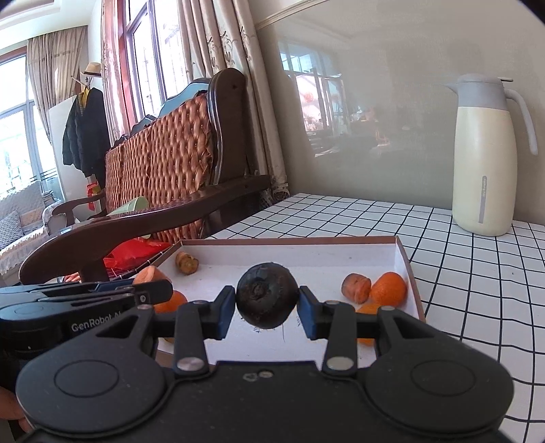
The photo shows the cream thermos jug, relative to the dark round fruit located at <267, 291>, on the right.
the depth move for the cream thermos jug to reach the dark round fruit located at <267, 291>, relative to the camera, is closer
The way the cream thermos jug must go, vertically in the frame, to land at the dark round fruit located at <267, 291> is down.
